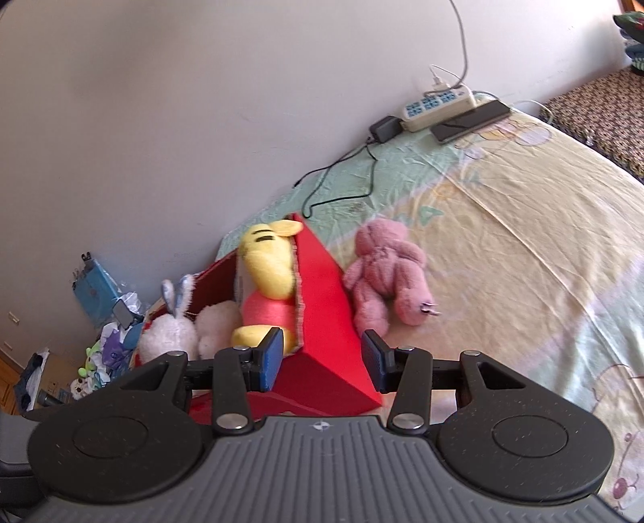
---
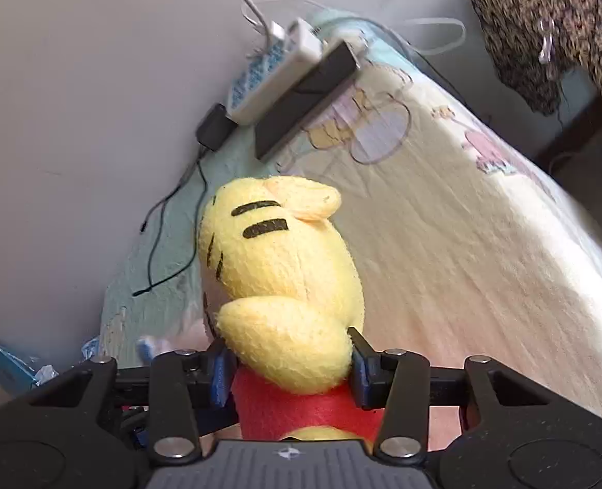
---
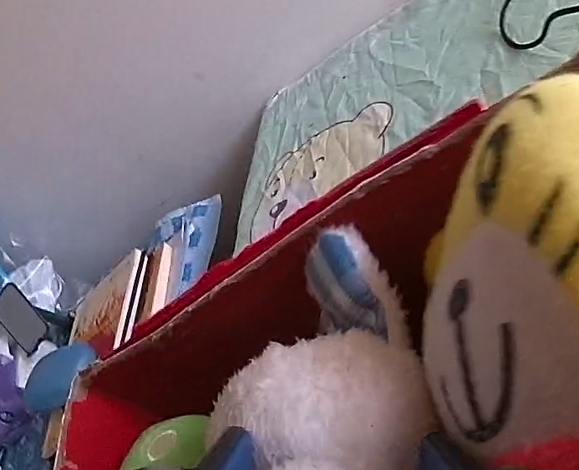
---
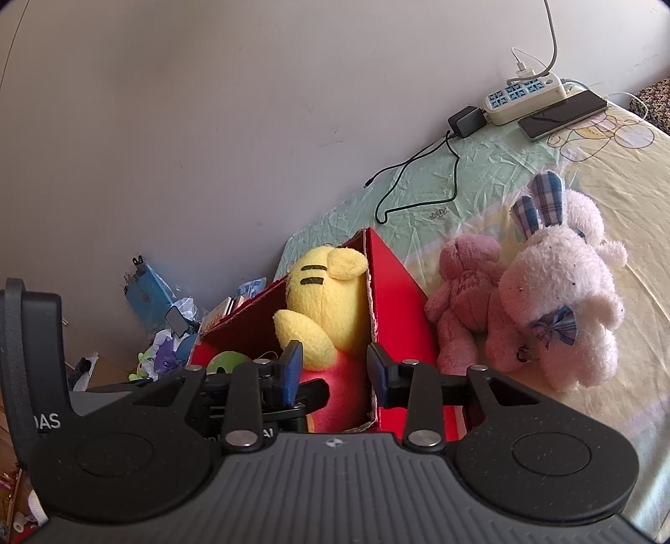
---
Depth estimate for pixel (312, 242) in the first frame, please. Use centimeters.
33.7
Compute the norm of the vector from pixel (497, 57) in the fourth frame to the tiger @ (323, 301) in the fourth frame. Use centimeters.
62.6
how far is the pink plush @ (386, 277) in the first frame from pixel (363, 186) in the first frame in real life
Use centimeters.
28.8
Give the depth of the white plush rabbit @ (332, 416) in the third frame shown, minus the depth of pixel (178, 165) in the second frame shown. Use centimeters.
-54.5
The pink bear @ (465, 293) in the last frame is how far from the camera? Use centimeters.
26.9
